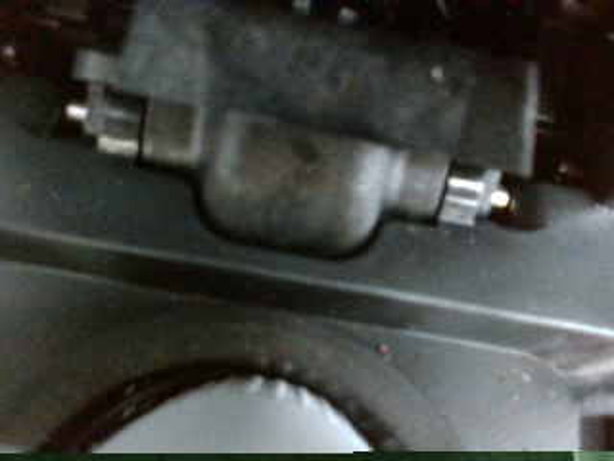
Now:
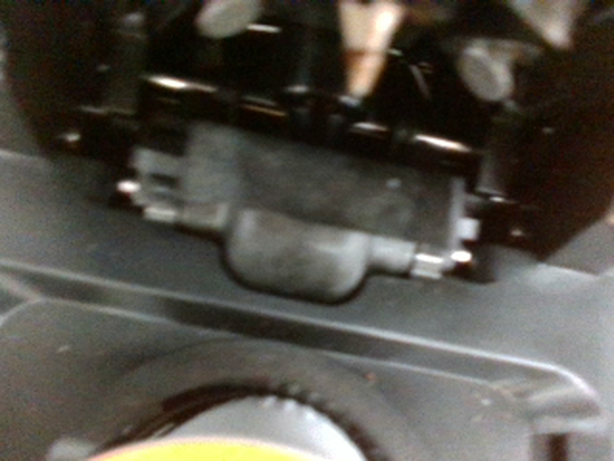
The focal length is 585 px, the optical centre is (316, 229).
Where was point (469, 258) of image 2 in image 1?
[506, 202]
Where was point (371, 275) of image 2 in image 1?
[387, 221]
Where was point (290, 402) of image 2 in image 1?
[282, 384]
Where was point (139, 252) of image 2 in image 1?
[83, 193]
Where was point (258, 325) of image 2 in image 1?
[242, 287]
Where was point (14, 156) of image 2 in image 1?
out of view
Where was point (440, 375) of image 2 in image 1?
[470, 346]
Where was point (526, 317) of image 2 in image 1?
[580, 273]
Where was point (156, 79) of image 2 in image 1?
out of view
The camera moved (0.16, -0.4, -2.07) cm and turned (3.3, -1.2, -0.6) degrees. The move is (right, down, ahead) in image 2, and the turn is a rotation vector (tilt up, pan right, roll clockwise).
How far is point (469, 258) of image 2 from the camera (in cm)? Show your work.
In image 1: (506, 202)
Lens distortion: small
Without the rotation = (506, 202) rotated by (-3.3, 1.2, 0.6) degrees = (520, 238)
Disparity in x = 520 - 469 = 51 px
Pixels from centre = 520 - 316 = 204 px
Depth = (focal length * move right - pixels from centre * move ahead) / disparity = (585 * 0.16 - 204 * (-2.07)) / 51 = (93.6 - (-422.28)) / 51 = 515.88 / 51 = 10.1 cm
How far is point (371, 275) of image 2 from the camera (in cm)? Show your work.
In image 1: (387, 221)
Lens distortion: small
Without the rotation = (387, 221) rotated by (-3.3, 1.2, 0.6) degrees = (399, 256)
Disparity in x = 399 - 371 = 28 px
Pixels from centre = 399 - 316 = 83 px
Depth = (focal length * move right - pixels from centre * move ahead) / disparity = (585 * 0.16 - 83 * (-2.07)) / 28 = (93.6 - (-171.81)) / 28 = 265.41 / 28 = 9.5 cm
